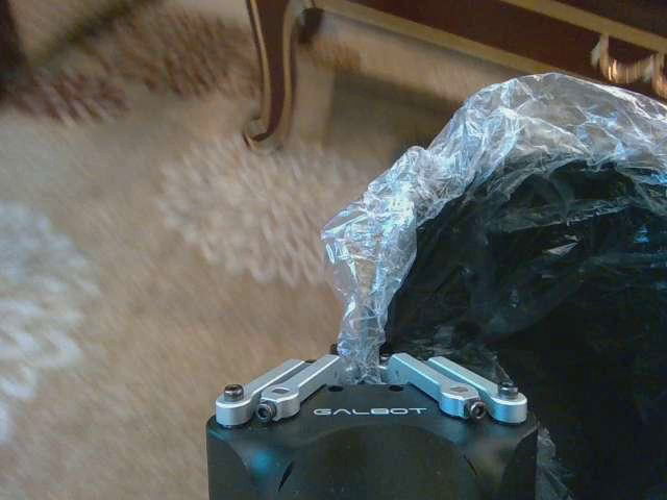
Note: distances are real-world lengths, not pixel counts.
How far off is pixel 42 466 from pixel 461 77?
1.709 meters

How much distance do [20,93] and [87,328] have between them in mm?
611

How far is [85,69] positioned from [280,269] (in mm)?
727

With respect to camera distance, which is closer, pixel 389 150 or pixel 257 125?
pixel 257 125

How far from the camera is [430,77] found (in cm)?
152.6

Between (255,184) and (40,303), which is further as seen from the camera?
(255,184)

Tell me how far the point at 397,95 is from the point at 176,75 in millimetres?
669

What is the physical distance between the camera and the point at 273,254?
2.282ft

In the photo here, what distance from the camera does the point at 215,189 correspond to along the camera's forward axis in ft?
2.546

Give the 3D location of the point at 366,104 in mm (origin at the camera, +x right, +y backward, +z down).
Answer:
(90, -1208, -444)

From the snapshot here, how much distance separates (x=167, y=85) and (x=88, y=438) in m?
0.838

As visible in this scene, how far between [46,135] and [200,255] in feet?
1.341

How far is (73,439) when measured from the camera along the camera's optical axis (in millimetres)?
435

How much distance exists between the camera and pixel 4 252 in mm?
569

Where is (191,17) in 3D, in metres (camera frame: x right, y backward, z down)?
(-0.475, -1.336, -0.782)

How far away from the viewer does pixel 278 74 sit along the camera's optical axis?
2.591 ft

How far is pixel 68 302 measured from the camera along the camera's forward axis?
1.776 ft

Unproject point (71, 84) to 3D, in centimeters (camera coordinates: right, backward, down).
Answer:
(-58.0, -89.2, -37.4)

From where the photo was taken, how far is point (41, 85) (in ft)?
2.823

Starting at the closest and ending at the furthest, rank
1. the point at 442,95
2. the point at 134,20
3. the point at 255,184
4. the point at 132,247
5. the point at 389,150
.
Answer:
the point at 132,247 < the point at 255,184 < the point at 389,150 < the point at 134,20 < the point at 442,95

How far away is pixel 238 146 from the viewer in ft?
2.924

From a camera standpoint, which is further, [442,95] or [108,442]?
[442,95]

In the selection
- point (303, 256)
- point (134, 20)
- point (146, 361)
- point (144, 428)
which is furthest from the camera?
point (134, 20)
